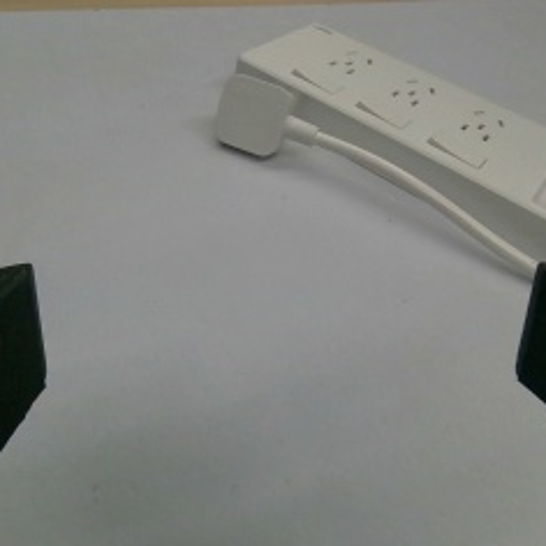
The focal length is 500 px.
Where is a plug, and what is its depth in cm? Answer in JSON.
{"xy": [255, 112], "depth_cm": 25.9}
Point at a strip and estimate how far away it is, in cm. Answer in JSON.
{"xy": [438, 128], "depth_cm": 27.0}
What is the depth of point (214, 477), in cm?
15.7
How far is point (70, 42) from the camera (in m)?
0.33
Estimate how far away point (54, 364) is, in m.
0.18
